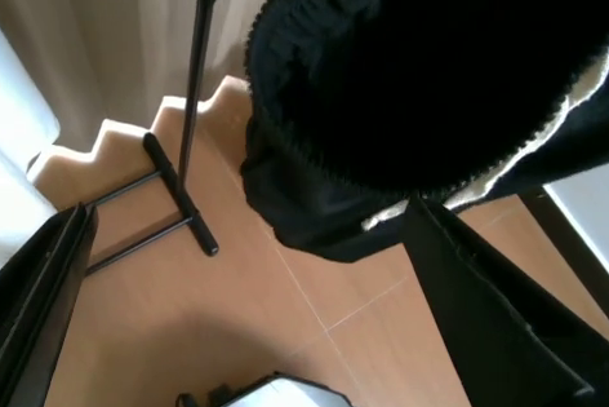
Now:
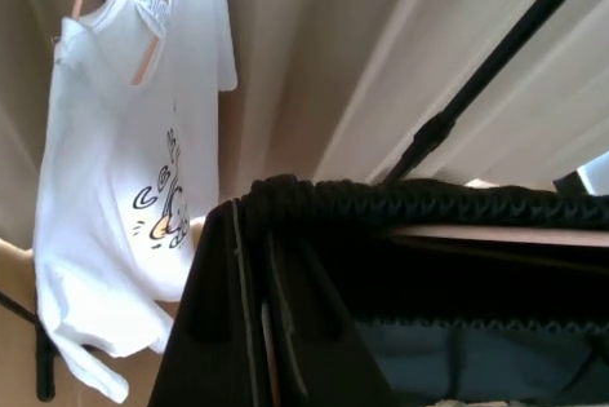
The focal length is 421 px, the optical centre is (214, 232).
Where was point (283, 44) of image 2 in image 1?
out of view
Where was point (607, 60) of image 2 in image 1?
out of view
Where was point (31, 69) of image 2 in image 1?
out of view
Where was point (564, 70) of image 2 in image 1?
out of view
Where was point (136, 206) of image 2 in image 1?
out of view
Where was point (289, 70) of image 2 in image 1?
out of view
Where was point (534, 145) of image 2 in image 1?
out of view
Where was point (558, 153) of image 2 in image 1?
out of view
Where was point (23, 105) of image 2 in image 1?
out of view
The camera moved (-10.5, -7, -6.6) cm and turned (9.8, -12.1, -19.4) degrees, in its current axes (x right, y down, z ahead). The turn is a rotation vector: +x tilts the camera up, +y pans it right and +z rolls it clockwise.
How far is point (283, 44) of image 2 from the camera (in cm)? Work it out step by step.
In image 1: out of view, so can't triangulate
Depth ≈ 70.0 cm
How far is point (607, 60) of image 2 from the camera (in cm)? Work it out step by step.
In image 1: out of view, so can't triangulate
Depth ≈ 83.8 cm
